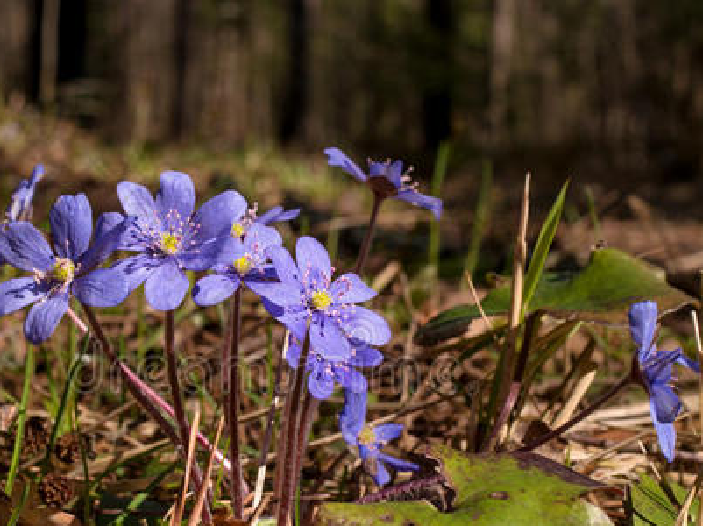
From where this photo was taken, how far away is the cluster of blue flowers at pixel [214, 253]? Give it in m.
0.217 m or so.
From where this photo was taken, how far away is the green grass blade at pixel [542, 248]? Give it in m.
0.262 m or so.
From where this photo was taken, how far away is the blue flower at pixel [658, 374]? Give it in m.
0.233 m or so.
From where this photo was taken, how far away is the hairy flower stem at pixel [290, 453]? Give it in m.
0.250 m or so.
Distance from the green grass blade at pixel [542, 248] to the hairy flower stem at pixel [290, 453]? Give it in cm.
Around 7.5 cm.
